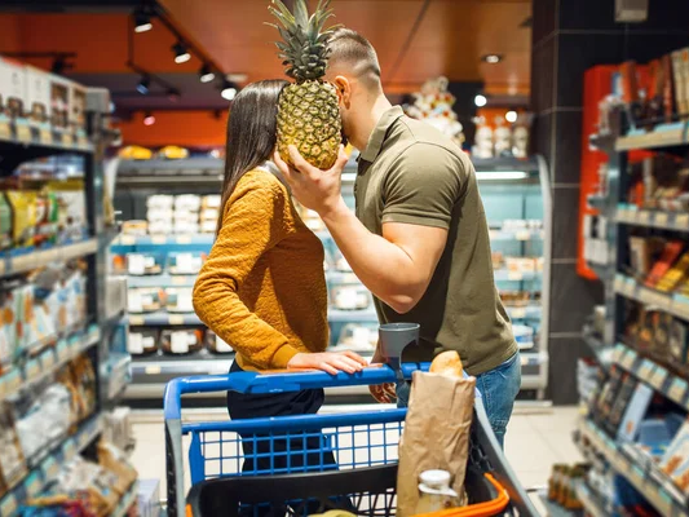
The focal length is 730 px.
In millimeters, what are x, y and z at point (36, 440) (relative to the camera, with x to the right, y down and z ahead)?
(-1103, 651, 2604)

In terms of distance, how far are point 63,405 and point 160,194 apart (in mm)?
2504

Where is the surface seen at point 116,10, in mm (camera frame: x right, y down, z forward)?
(-2095, -2279, 6694)

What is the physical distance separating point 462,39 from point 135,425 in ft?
17.1

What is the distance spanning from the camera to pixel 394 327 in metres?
1.25

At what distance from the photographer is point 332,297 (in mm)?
5117

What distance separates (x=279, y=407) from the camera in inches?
64.5

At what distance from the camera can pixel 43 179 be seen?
2.82 m

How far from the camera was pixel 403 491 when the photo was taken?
1.10 meters

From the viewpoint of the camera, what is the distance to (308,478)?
116 cm

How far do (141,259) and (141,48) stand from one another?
16.2ft

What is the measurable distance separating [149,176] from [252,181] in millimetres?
3533

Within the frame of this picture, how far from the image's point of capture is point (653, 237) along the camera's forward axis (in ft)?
9.87

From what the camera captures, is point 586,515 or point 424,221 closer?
point 424,221

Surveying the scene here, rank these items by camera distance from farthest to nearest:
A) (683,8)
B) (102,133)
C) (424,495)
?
1. (683,8)
2. (102,133)
3. (424,495)

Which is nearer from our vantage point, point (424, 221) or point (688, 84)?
point (424, 221)

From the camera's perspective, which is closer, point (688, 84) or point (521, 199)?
point (688, 84)

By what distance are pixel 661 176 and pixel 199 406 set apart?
133 inches

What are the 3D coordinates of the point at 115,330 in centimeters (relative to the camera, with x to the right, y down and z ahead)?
(-108, 34, 342)

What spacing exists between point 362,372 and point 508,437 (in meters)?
3.12

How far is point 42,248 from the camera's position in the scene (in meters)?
2.60

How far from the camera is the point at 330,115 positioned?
1.35m

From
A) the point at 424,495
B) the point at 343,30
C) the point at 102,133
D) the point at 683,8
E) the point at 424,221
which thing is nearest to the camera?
the point at 424,495
